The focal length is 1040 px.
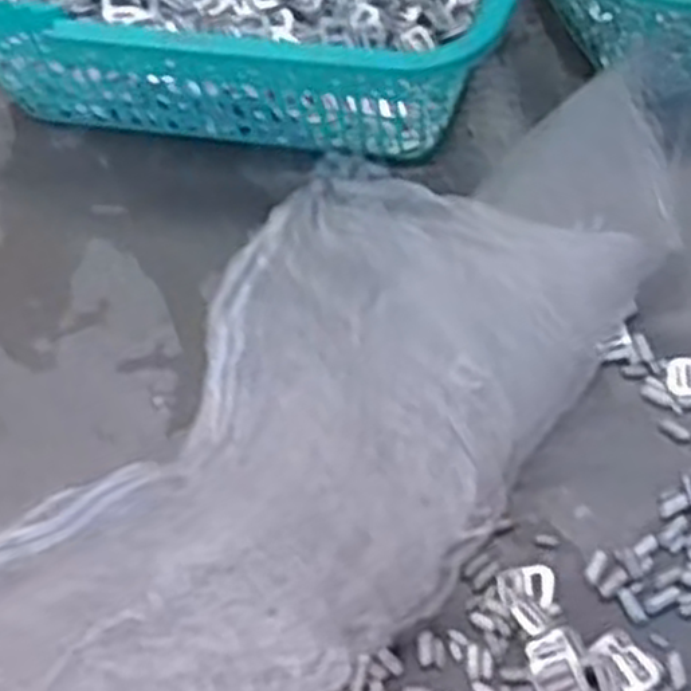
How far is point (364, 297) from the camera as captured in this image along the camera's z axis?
710 millimetres

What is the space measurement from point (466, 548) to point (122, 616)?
0.195 meters

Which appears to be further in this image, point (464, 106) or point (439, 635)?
point (464, 106)

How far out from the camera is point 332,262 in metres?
0.745

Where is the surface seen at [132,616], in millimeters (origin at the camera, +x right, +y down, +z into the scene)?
(-110, 140, 594)

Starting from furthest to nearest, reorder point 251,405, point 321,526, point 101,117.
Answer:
point 101,117 → point 251,405 → point 321,526

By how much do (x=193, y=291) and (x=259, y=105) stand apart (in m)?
0.150

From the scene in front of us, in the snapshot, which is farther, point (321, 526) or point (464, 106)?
point (464, 106)

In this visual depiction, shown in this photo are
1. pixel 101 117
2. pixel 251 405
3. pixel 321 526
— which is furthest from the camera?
pixel 101 117

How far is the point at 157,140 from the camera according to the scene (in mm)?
870

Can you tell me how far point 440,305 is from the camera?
67.0cm

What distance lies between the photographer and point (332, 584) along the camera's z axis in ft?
1.936

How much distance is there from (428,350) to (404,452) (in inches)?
2.52

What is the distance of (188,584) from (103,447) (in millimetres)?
167

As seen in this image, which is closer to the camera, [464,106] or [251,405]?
[251,405]

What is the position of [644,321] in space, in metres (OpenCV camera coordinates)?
(0.216, -0.017, 0.741)

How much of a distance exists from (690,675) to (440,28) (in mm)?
542

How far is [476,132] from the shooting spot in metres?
0.861

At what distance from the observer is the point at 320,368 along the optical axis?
2.246 feet

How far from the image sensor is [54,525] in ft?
2.234

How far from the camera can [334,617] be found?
58.6 centimetres

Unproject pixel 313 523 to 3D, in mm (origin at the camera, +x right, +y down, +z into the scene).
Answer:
(-16, 97, 605)

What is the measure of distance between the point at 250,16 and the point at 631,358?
1.297 feet
